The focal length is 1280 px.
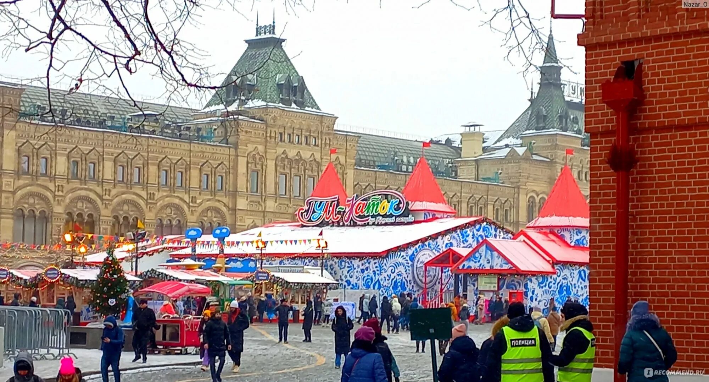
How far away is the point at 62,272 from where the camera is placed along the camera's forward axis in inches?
1567

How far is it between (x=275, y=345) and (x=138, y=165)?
41275mm

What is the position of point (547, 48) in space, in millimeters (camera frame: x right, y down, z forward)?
(1189, -873, 7879)

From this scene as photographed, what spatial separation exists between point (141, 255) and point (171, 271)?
1018 cm

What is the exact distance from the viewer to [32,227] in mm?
66375

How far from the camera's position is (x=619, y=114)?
1043 centimetres

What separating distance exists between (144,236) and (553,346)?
25671 millimetres

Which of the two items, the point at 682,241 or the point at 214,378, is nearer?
the point at 682,241

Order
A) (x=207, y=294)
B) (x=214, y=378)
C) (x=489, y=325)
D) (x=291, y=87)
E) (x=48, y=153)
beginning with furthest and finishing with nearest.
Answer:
(x=291, y=87), (x=48, y=153), (x=489, y=325), (x=207, y=294), (x=214, y=378)

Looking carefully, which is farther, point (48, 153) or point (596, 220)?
point (48, 153)

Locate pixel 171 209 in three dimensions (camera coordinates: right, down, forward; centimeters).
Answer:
(-1037, 106, 7275)

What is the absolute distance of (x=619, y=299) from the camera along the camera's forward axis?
1031cm

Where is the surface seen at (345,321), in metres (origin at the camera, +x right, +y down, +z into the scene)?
(-0.15, 2.32, 22.78)

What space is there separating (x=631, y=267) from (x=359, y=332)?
7.57 ft

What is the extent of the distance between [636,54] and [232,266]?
41.4m

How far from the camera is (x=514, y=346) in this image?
29.9ft

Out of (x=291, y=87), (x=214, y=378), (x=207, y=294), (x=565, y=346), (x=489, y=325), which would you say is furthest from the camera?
(x=291, y=87)

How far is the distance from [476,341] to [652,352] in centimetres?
2508

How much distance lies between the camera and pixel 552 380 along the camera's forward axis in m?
9.66

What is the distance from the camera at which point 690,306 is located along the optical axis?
1008 cm

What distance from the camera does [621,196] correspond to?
10383 millimetres

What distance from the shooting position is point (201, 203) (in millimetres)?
74188

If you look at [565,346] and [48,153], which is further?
[48,153]
